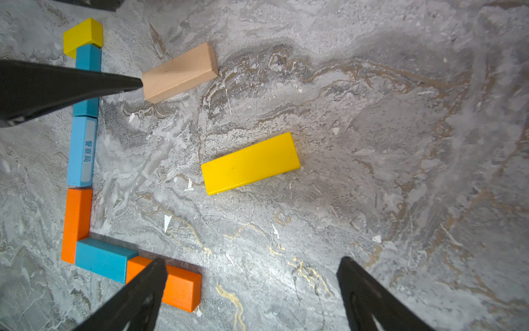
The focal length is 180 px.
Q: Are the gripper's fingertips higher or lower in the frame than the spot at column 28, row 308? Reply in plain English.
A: In the frame, the gripper's fingertips appear higher than the spot at column 28, row 308.
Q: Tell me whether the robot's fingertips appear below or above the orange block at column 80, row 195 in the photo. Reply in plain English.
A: The robot's fingertips appear below the orange block at column 80, row 195 in the photo.
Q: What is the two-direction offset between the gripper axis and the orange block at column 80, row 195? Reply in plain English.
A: The in-plane displacement from the gripper axis to the orange block at column 80, row 195 amounts to 22.9 centimeters to the left and 5.6 centimeters down.
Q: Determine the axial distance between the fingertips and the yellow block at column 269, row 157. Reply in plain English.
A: The approach depth from the fingertips to the yellow block at column 269, row 157 is about 8.4 centimeters.
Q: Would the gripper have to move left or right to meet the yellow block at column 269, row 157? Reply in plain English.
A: From the hand's current position, the yellow block at column 269, row 157 is to the right.
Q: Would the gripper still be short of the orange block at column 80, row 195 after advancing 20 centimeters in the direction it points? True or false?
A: False
